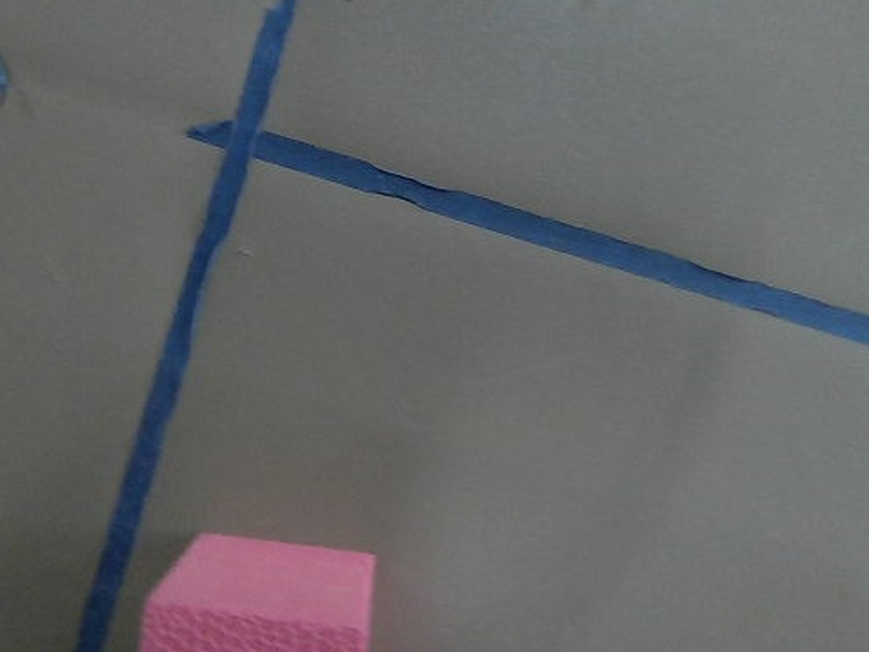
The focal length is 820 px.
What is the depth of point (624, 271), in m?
0.282
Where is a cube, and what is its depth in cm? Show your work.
Position in the image: (253, 626)
Edges: (141, 626), (367, 646)
Span in pixels = √((367 − 141)² + (646 − 626)²) = 227 px
True span ≈ 6.1 cm
Distance from the camera = focal length × true span ÷ span in pixels = 820 × 6.1 ÷ 227 = 22.0 cm
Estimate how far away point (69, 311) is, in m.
0.280
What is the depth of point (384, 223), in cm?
28.1
